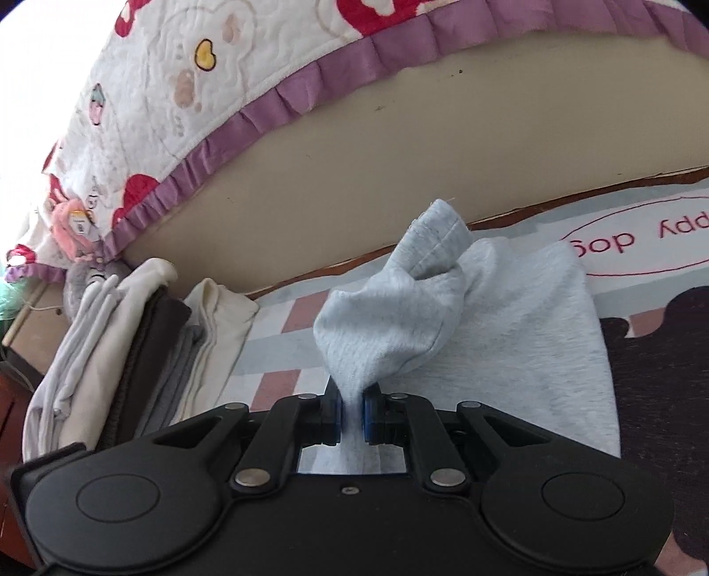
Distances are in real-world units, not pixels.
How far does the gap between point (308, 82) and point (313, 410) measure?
12.08 inches

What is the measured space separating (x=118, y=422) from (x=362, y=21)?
50.3 cm

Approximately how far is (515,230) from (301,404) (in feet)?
1.03

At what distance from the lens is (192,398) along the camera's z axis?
41.1 centimetres

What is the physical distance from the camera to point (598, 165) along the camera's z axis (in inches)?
9.96

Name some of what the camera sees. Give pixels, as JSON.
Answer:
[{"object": "play mat", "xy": [643, 262]}]

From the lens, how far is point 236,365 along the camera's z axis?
45.6cm

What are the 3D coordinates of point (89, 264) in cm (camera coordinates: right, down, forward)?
(-57.3, -7.8, 55.3)

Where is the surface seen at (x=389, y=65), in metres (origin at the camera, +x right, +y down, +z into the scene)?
(0.036, -0.216, 0.246)

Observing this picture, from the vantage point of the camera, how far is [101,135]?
389mm

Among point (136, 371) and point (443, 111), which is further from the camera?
point (136, 371)

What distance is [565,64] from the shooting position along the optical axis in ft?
0.63

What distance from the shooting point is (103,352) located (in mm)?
314

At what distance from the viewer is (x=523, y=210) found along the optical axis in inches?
12.65

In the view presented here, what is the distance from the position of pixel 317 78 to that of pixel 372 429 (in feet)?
1.02

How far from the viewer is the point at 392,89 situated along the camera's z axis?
0.872 ft

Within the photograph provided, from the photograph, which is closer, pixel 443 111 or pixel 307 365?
pixel 443 111
